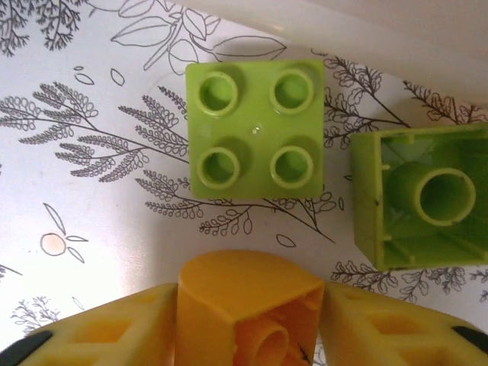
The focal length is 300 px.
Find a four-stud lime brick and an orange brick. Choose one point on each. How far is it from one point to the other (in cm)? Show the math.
Four-stud lime brick: at (255, 126), depth ~ 6.7 cm
Orange brick: at (248, 304), depth ~ 6.4 cm
Gap across the image ~ 3.9 cm
Depth gap = 6.7 - 6.4 = 0.3 cm
Distance = sqrt(gap across the image**2 + depth gap**2) = sqrt(3.9**2 + 0.3**2) = 3.9 cm
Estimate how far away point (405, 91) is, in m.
0.083
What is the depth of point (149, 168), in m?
0.091
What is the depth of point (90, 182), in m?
0.093
